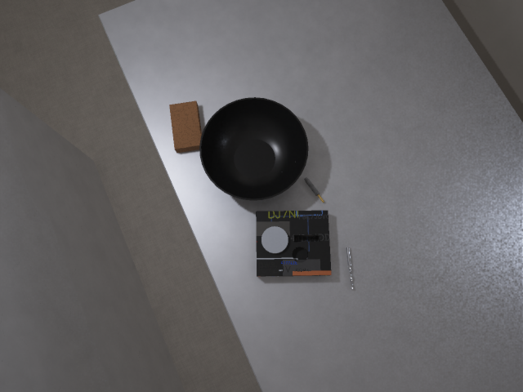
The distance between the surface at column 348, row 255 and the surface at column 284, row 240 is 12.0 centimetres.
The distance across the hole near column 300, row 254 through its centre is 2.8 centimetres.
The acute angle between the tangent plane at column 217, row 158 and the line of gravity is 44°.
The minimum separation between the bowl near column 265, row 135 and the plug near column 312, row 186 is 3.2 centimetres.
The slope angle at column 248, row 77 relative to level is 0°.
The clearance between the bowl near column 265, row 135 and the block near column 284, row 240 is 2.5 centimetres.
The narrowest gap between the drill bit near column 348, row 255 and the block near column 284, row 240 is 3.2 centimetres.
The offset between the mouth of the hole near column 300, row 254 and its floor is 1.1 centimetres.
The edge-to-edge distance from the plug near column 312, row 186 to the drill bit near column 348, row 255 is 9.1 centimetres.
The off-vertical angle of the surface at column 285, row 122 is 30°.
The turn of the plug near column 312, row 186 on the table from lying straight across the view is 55°.
